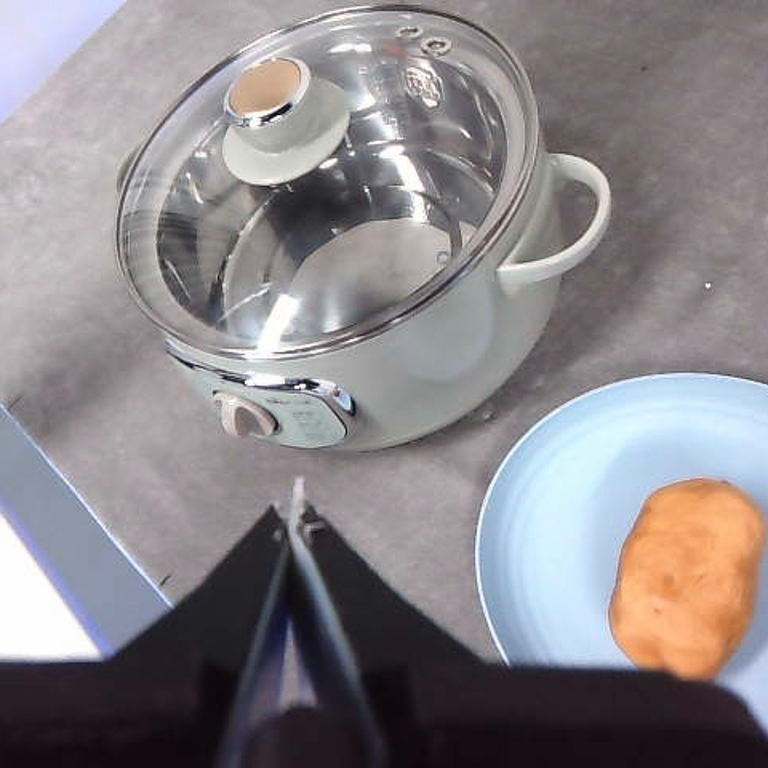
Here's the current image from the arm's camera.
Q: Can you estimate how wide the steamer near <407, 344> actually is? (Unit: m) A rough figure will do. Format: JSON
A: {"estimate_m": 0.23}
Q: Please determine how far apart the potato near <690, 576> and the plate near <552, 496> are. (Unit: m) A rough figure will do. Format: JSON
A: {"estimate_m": 0.09}
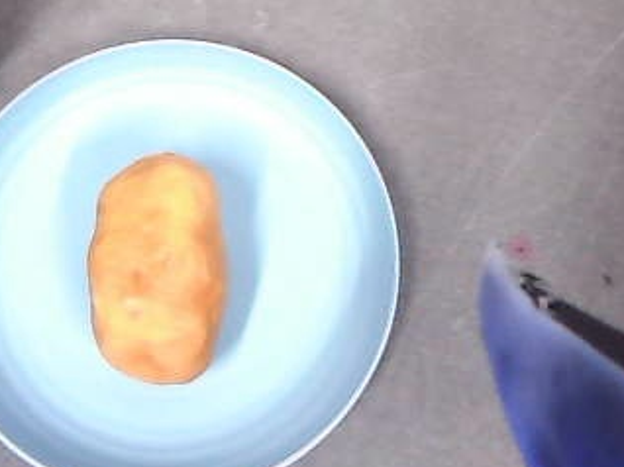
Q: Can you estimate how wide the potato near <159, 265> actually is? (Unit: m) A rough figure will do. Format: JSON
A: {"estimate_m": 0.05}
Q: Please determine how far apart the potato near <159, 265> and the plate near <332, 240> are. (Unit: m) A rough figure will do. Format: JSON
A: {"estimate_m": 0.09}
